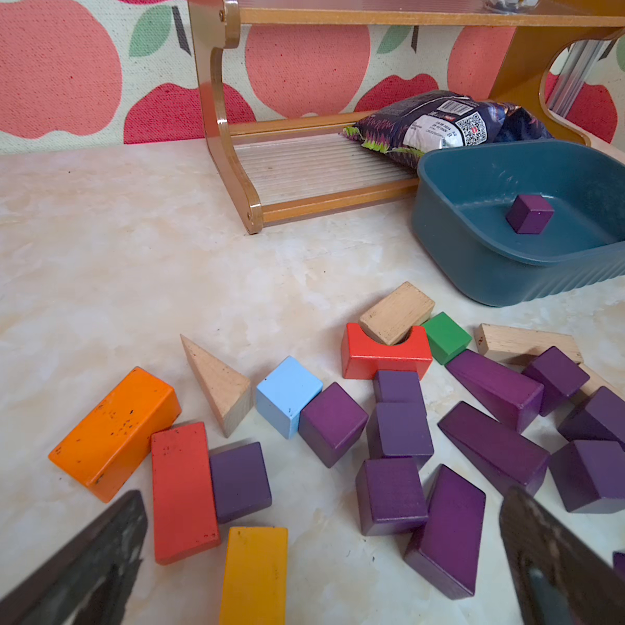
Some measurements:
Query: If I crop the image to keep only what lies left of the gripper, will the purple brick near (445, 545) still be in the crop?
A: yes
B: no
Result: B: no
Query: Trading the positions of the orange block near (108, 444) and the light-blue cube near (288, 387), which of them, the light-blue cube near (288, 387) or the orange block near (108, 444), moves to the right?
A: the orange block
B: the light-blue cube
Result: A: the orange block
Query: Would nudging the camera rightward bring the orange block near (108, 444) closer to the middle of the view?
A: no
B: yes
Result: A: no
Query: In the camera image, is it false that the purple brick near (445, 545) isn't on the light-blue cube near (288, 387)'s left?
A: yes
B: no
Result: B: no
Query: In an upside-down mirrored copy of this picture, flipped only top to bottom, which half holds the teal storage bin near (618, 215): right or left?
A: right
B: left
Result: A: right
